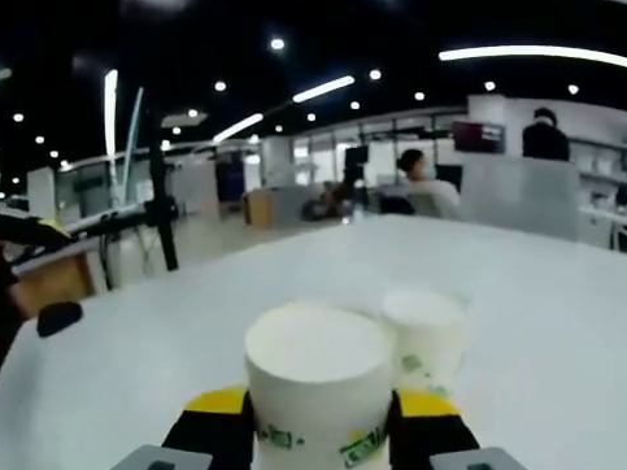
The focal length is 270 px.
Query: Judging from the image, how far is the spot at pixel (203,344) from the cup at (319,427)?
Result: ~23.0 centimetres
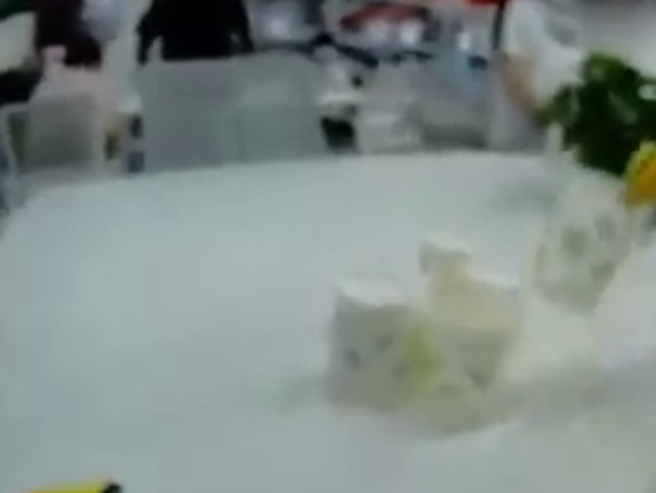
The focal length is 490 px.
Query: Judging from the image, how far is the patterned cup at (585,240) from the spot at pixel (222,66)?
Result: ~103.1 centimetres
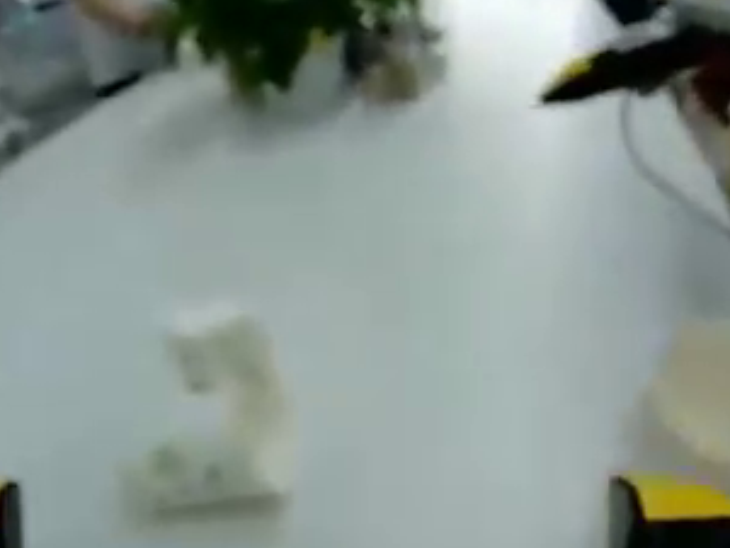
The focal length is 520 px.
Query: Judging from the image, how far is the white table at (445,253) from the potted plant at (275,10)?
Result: ~41.5 centimetres
